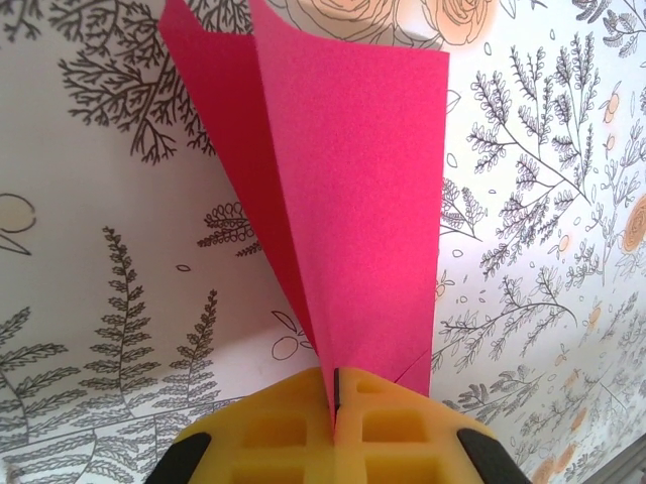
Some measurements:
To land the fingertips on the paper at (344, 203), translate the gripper 0.3 cm right, 3.5 cm up and 3.0 cm forward.
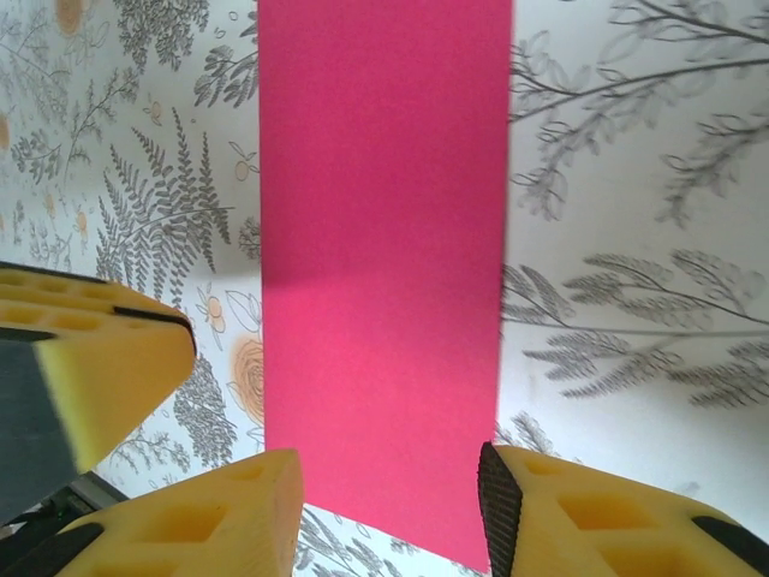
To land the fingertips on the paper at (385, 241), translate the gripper 0.2 cm left, 2.2 cm up and 7.2 cm forward.
